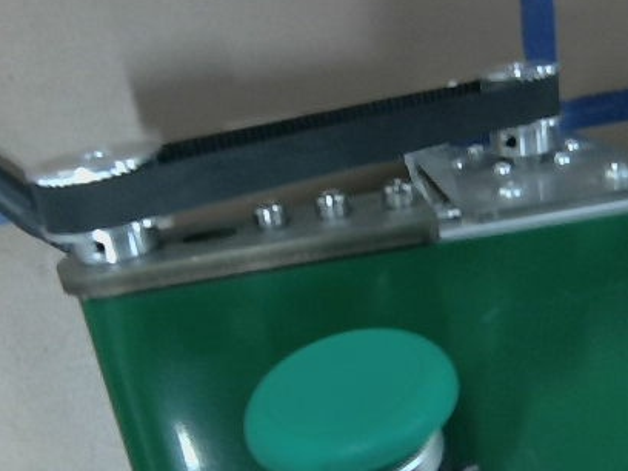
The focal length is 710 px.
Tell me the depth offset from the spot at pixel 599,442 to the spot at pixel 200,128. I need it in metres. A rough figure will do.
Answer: It's 0.04 m deeper.
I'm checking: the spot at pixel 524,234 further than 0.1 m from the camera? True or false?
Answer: True.
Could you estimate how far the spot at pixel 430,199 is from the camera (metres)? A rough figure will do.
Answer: The depth is 0.16 m.
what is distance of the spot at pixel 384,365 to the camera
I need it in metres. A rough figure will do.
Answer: It's about 0.14 m away.
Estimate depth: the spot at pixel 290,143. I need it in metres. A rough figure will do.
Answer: About 0.15 m.
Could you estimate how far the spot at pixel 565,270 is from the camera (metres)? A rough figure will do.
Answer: Roughly 0.16 m from the viewpoint.
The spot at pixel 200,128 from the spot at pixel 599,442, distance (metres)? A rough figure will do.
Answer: Around 0.14 m, point to point.
